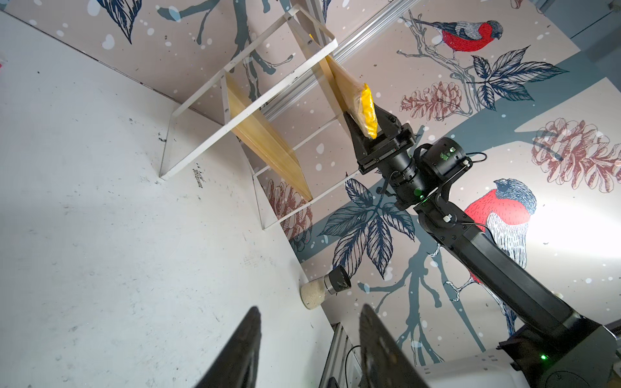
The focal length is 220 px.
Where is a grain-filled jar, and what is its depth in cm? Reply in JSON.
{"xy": [322, 288], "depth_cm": 58.5}
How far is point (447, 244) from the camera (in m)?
0.359
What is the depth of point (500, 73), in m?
0.618
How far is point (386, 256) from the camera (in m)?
0.691
